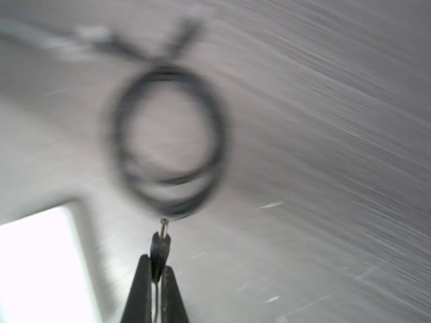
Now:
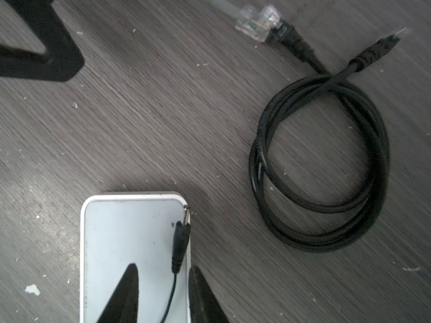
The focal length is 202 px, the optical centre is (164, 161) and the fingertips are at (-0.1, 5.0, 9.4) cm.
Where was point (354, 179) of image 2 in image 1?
[209, 145]
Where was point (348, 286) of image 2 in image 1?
[225, 234]
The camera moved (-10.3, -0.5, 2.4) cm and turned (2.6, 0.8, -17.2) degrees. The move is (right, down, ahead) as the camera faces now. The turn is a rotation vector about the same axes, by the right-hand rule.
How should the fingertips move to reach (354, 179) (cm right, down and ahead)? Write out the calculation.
In image 1: (209, 145)
Lens distortion: small
With the camera's turn undone = (209, 145) rotated by (-2.6, -0.8, 17.2) degrees = (207, 168)
Shift in x = 207 - 354 = -147 px
Pixels from centre = 207 - 164 = 43 px
Depth = (focal length × move right - pixels from centre × move ahead) / shift = (202 × (-10.3) - 43 × 2.4) / (-147) = (-2080.6 - 103.2) / (-147) = -2183.8 / (-147) = 14.9 cm
Right of the camera = (x - centre x) × depth / focal length = (354 - 164) × 14.9 / 202 = 14.0 cm
Down from the camera = (y - centre y) × depth / focal length = (179 - 161) × 14.9 / 202 = 1.3 cm
From the fingertips = (right, down, depth) - fingertips = (14.0, 1.3, 14.9) - (-0.1, 5.0, 9.4) = (14.1, -3.7, 5.5) cm
Would the fingertips close on that exact spot? no
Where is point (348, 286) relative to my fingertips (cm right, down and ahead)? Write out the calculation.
In image 1: (225, 234)
Lens distortion: small
With the camera's turn undone = (225, 234) rotated by (-2.6, -0.8, 17.2) degrees = (197, 259)
Shift in x = 197 - 348 = -151 px
Pixels from centre = 197 - 164 = 33 px
Depth = (focal length × move right - pixels from centre × move ahead) / shift = (202 × (-10.3) - 33 × 2.4) / (-151) = (-2080.6 - 79.2) / (-151) = -2159.8 / (-151) = 14.3 cm
Right of the camera ≈ 13.1 cm
Down from the camera ≈ 8.3 cm
From the fingertips = (right, down, depth) - fingertips = (13.1, 8.3, 14.3) - (-0.1, 5.0, 9.4) = (13.2, 3.3, 4.9) cm
Would the fingertips close on that exact spot? no
